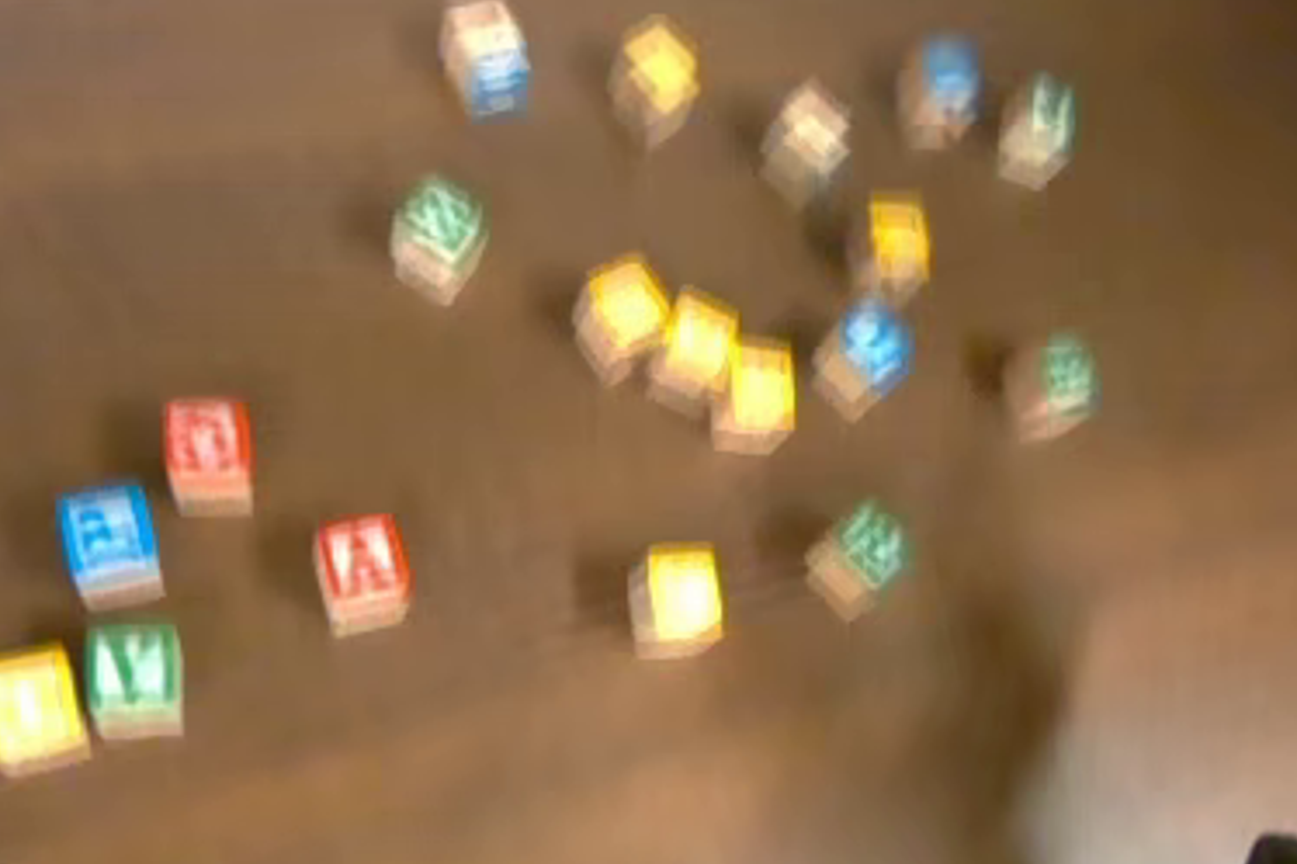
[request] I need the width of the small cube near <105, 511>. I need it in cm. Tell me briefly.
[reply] 3.2cm or so.
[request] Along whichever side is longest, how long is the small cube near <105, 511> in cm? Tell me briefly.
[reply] 4.7cm.
